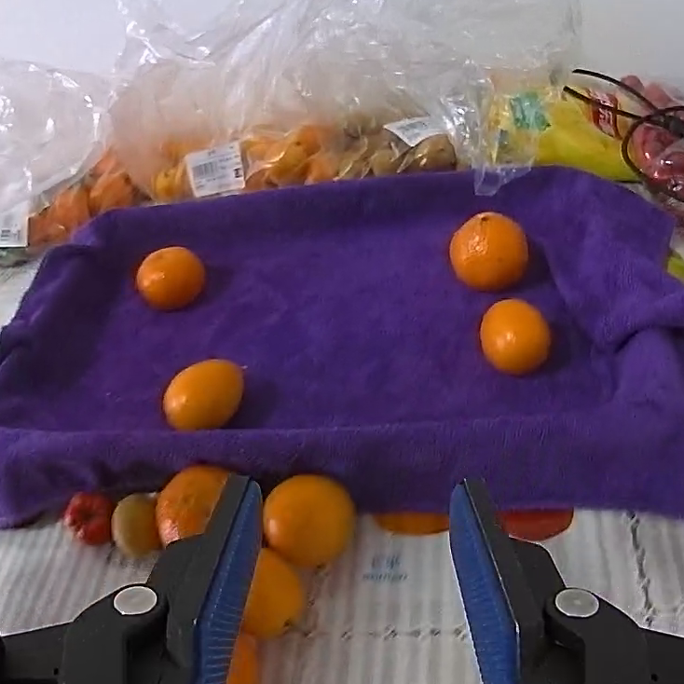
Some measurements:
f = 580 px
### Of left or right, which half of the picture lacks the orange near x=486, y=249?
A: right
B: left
B

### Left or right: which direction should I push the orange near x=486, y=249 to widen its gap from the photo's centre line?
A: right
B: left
A

